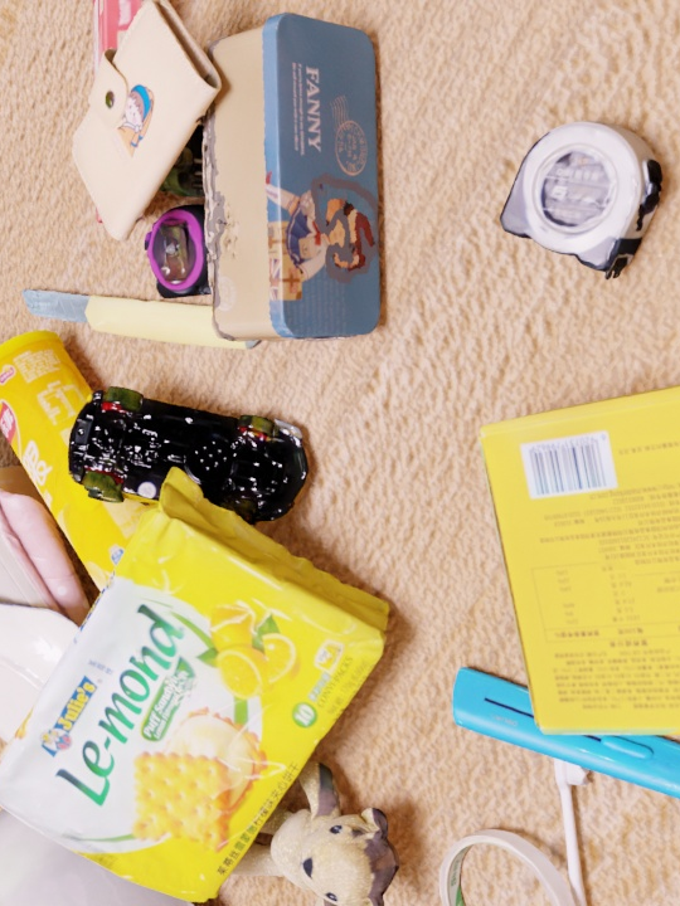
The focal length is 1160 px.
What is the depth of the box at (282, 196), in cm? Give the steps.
Endpoints: (286, 14), (296, 337)
Physical size: about 17.9 cm
Size in pixels = sqrt((296 - 286)^2 + (337 - 14)^2) = 323 px
Depth = focal length * physical size / size in pixels = 1160 * 17.9 / 323 = 64.3 cm
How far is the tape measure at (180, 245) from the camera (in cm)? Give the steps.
Endpoints: (175, 207), (180, 297)
Physical size: about 5.6 cm
Size in pixels = sqrt((180 - 175)^2 + (297 - 207)^2) = 90 px
Depth = focal length * physical size / size in pixels = 1160 * 5.6 / 90 = 72.2 cm
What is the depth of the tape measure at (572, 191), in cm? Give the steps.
Endpoints: (623, 127), (562, 254)
Physical size: about 6.9 cm
Size in pixels = sqrt((623 - 562)^2 + (254 - 127)^2) = 141 px
Depth = focal length * physical size / size in pixels = 1160 * 6.9 / 141 = 56.8 cm
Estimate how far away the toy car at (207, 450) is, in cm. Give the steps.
Endpoints: (69, 435), (305, 483)
Physical size: about 15.0 cm
Size in pixels = sqrt((305 - 69)^2 + (483 - 435)^2) = 241 px
Depth = focal length * physical size / size in pixels = 1160 * 15.0 / 241 = 72.2 cm
